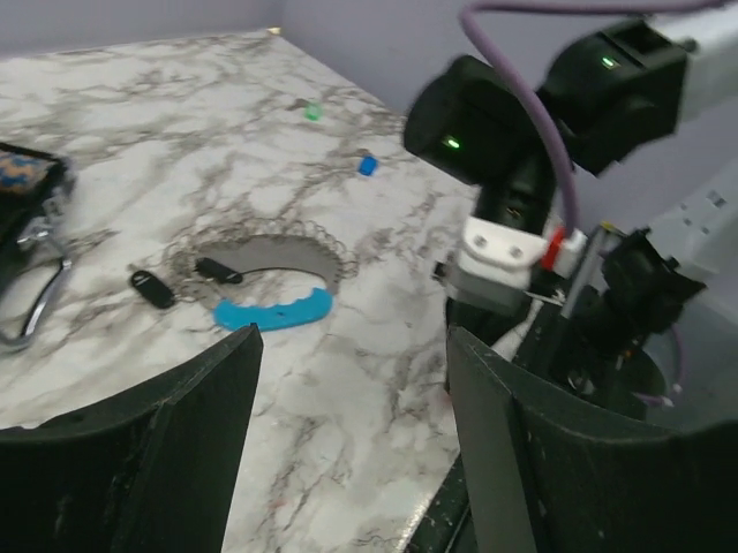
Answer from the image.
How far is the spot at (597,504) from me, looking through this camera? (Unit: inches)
2in.
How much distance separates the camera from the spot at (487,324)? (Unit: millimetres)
317mm.
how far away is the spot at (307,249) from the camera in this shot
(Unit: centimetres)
50cm.
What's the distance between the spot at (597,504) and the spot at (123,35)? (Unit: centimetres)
84cm.
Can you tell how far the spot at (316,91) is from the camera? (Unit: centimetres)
77cm.
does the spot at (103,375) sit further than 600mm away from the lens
No.
